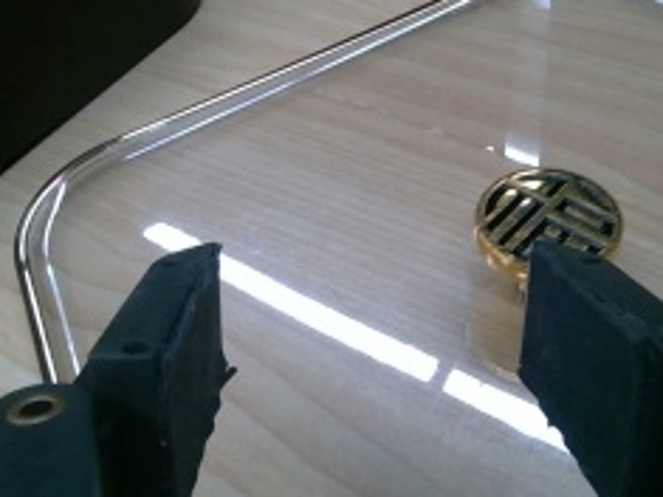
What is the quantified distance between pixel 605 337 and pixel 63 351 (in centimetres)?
14.7

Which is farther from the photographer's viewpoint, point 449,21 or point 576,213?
point 449,21

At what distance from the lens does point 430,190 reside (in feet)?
0.637

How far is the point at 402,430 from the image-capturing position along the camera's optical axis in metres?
0.146

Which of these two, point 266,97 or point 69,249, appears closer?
point 69,249

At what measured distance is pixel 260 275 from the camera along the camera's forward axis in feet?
0.593

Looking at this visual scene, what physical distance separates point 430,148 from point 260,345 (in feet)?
0.291

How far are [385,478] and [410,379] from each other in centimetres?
2.5

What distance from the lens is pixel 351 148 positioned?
0.691 feet

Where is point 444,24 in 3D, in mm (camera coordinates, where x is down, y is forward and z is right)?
(-92, 250, 46)

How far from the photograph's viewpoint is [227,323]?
172 millimetres

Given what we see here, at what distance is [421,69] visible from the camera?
0.233m

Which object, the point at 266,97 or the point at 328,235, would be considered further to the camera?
the point at 266,97

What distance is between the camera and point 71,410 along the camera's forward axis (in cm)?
6.3

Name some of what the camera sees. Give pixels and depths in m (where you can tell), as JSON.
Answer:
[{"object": "clear glass lid", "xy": [289, 159]}, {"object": "round gold knob", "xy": [548, 218], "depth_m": 0.145}]

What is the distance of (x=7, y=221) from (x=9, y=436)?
17.2 cm

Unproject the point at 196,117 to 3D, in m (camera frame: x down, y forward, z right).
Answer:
(-0.050, 0.233, -0.052)

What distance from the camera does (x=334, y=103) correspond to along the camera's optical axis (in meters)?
0.227
